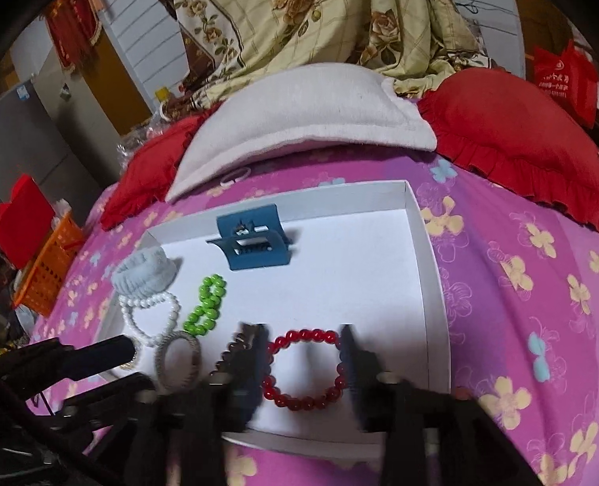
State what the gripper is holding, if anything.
Nothing; its jaws are open around the red beaded bracelet.
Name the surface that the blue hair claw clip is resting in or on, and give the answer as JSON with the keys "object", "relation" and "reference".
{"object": "blue hair claw clip", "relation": "in", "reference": "white tray"}
camera to the spot at 268,305 longer than camera to the white tray @ 428,266? Answer yes or no.
Yes.
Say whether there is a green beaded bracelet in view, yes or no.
Yes, there is one.
